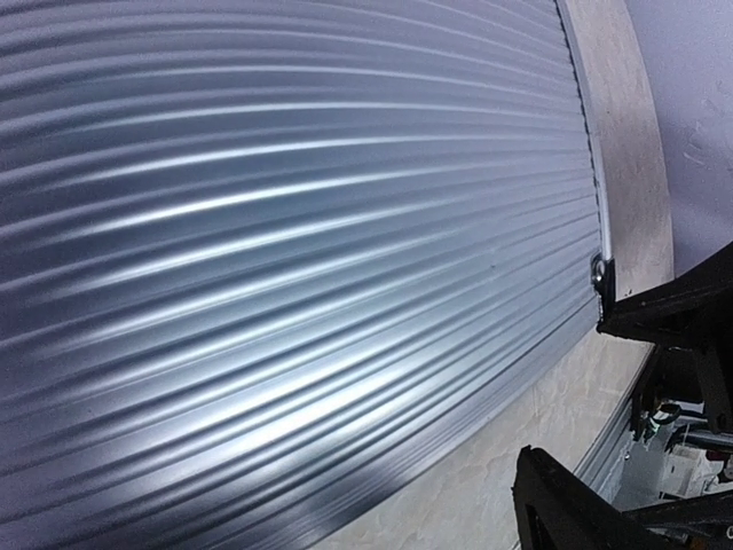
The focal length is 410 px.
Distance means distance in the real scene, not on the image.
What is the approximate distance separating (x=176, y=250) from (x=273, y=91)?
0.141ft

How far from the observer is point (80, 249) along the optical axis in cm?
6.4

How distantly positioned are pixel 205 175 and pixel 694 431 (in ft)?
2.703

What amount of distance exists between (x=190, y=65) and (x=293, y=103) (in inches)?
1.04

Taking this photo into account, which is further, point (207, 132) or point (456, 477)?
point (456, 477)

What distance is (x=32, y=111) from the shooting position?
0.054 m

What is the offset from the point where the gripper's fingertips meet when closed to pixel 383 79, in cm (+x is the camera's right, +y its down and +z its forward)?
(0.3, -10.4, 0.6)

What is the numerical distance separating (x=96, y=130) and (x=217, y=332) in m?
0.050

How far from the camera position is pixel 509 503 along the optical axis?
0.646ft

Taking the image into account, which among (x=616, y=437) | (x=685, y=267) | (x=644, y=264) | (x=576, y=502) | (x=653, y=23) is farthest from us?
(x=685, y=267)

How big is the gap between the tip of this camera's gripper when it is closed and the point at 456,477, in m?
0.089

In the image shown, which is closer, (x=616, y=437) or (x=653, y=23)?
(x=616, y=437)

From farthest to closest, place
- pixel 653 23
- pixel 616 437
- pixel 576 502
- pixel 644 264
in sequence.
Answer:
pixel 653 23
pixel 644 264
pixel 616 437
pixel 576 502

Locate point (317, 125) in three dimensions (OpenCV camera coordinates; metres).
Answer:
(-0.012, -0.037, 0.094)

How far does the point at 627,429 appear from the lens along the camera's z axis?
1.102 feet

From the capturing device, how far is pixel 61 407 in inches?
2.37

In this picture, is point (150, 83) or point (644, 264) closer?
point (150, 83)

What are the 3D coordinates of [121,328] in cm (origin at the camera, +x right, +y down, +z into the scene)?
(-4.8, 1.0, 6.9)

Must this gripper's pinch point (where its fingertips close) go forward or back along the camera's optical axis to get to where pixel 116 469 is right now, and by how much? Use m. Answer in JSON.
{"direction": "back", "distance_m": 0.030}

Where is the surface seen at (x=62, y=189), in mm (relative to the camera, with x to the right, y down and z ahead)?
(-58, -16, 60)

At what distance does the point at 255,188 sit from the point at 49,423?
0.067 m

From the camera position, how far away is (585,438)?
0.262m

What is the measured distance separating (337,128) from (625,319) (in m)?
0.136

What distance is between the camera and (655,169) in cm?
38.4

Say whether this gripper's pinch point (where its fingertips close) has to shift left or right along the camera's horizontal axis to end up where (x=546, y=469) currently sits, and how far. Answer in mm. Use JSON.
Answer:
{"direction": "right", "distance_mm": 39}

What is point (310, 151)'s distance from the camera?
9.4 cm

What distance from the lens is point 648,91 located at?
39.6 centimetres
